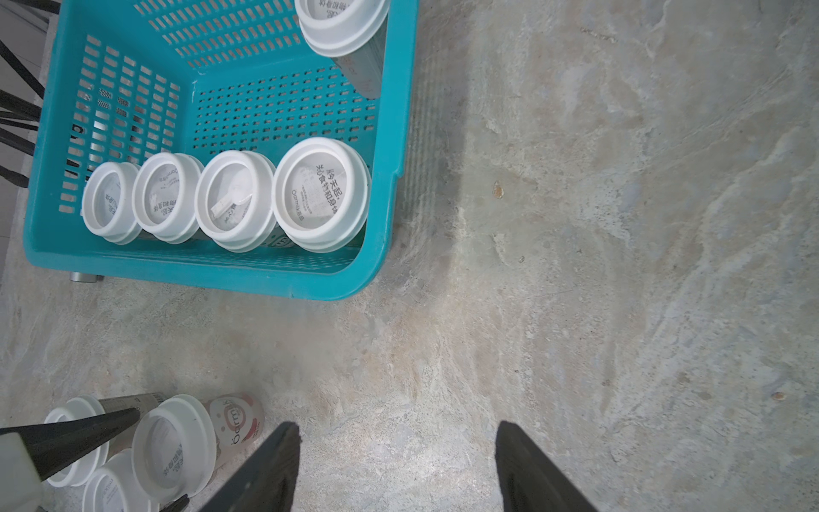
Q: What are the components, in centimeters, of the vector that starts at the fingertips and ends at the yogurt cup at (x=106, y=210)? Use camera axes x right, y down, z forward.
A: (-28.5, -10.4, 18.4)
